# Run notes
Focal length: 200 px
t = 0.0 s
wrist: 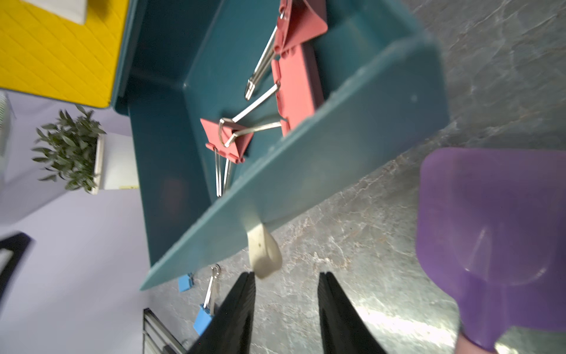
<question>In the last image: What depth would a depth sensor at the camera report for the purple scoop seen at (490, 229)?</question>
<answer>4.2 inches</answer>
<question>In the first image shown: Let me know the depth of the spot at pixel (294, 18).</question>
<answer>3.9 inches</answer>
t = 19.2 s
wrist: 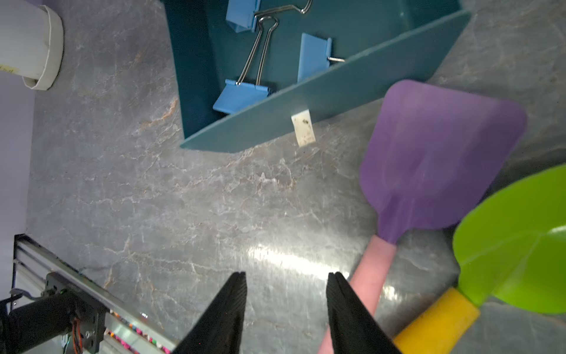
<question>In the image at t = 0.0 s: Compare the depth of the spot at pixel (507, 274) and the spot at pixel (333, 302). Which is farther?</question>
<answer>The spot at pixel (507, 274)</answer>
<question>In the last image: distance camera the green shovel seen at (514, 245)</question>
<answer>4.7 inches</answer>
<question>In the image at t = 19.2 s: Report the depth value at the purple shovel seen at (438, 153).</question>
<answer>5.0 inches</answer>
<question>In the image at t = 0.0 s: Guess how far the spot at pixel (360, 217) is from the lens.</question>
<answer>6.6 inches</answer>
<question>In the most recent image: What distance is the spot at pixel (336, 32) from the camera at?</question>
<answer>6.7 inches</answer>
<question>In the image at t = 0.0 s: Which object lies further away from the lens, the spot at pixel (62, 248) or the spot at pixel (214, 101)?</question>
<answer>The spot at pixel (62, 248)</answer>
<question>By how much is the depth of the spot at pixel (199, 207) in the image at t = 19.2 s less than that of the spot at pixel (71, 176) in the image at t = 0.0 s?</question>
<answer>9.1 inches</answer>
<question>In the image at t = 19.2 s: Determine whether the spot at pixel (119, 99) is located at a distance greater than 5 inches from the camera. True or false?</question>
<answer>True</answer>
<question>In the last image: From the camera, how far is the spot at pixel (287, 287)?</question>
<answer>7.3 inches</answer>
